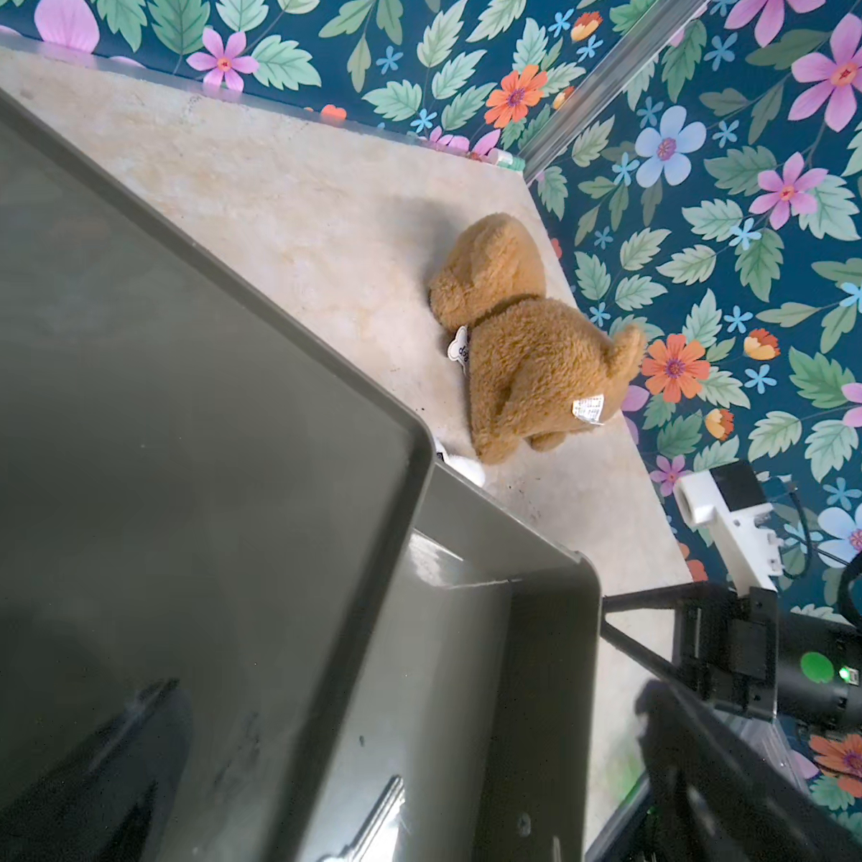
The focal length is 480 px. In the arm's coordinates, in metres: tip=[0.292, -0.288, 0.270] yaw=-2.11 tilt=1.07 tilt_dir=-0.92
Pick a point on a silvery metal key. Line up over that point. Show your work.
Silvery metal key: at (389, 803)
Where the gripper would land: (323, 704)
Gap right in the picture ≈ 0.059 m
Gap up in the picture ≈ -0.034 m
Picture right, in the arm's axes = (cos(yaw), sin(yaw)) = (cos(-2.11), sin(-2.11)) = (-0.513, -0.858)
Picture up, in the arm's axes = (-sin(yaw), cos(yaw)) = (0.858, -0.513)
Move = gap right · picture right + gap up · picture up = 0.059 · (-0.513, -0.858) + (-0.034) · (0.858, -0.513) = (-0.059, -0.033) m
New position = tip + move = (0.292, -0.288) + (-0.059, -0.033) = (0.233, -0.321) m
Length of the move = √((-0.059)² + (-0.033)²) = 0.068 m
Already lined up (within 0.02 m)? 0.068 ≥ 0.02, so no
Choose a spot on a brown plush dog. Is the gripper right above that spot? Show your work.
Brown plush dog: at (542, 360)
Where the gripper would land: (323, 704)
Gap right in the picture ≈ 0.223 m
Gap up in the picture ≈ 0.249 m
Picture right, in the arm's axes = (cos(yaw), sin(yaw)) = (cos(-2.11), sin(-2.11)) = (-0.513, -0.858)
Picture up, in the arm's axes = (-sin(yaw), cos(yaw)) = (0.858, -0.513)
Move = gap right · picture right + gap up · picture up = 0.223 · (-0.513, -0.858) + 0.249 · (0.858, -0.513) = (0.099, -0.319) m
New position = tip + move = (0.292, -0.288) + (0.099, -0.319) = (0.391, -0.607) m
Length of the move = √(0.099² + (-0.319)²) = 0.334 m
Lined up (within 0.02 m)? 0.334 ≥ 0.02, so no
